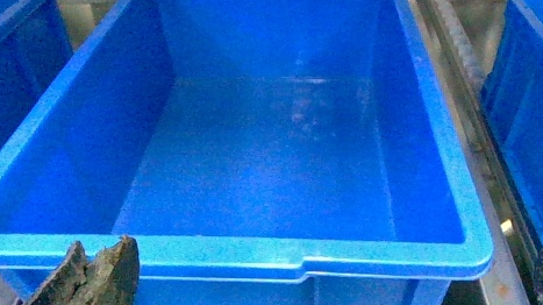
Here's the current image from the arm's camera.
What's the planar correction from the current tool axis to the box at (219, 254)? left 56 millimetres and down 120 millimetres
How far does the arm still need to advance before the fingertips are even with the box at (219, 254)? 132 millimetres
